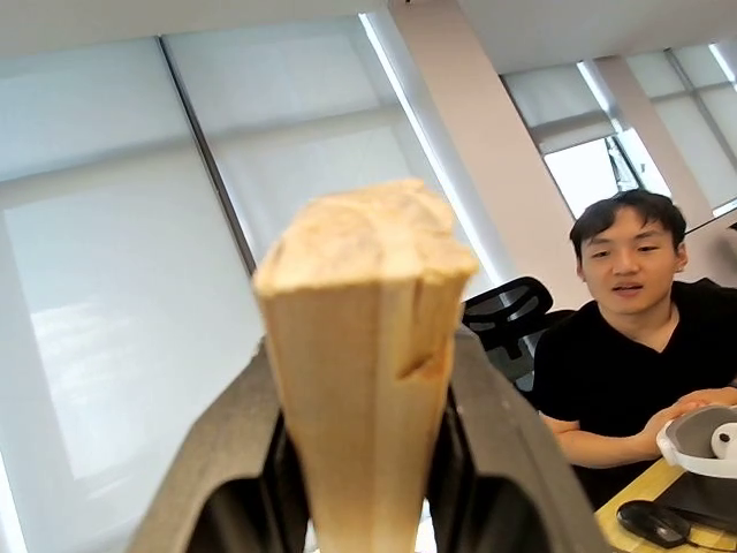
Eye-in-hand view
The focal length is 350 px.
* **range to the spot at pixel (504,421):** 6.1 cm.
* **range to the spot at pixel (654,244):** 68.3 cm.
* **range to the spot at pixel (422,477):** 6.6 cm.
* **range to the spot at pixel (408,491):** 6.7 cm.
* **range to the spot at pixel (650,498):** 58.1 cm.
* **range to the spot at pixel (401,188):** 7.5 cm.
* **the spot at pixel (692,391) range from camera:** 72.6 cm.
